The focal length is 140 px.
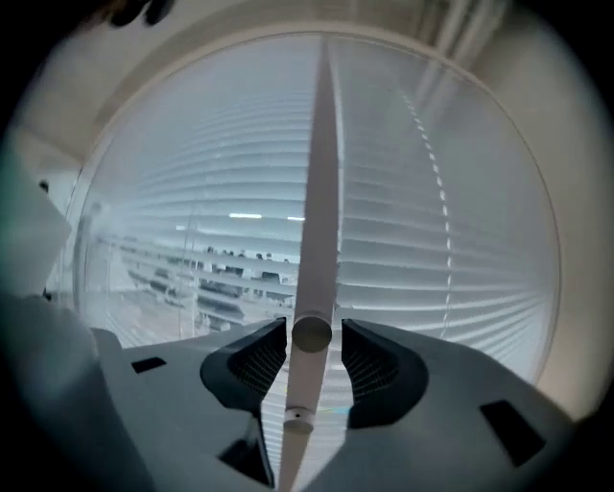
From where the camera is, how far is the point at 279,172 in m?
0.16

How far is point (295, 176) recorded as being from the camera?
0.16 meters

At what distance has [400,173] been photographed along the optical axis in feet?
0.50

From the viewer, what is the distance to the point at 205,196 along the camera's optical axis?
0.527ft

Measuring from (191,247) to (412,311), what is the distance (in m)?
0.27

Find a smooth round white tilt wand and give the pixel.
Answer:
(318,191)

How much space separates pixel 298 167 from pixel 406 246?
0.496ft

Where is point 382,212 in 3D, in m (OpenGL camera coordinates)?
(0.081, 0.035, -0.147)

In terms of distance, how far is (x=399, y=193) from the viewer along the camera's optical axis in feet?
0.49

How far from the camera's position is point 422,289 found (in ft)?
0.44

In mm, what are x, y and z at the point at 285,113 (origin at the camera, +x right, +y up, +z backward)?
(-34, 194, -171)

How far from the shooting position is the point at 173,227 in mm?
158

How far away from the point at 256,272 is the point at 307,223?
3.20 inches

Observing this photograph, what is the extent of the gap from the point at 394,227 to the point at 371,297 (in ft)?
0.26

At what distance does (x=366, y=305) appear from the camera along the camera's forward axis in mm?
135
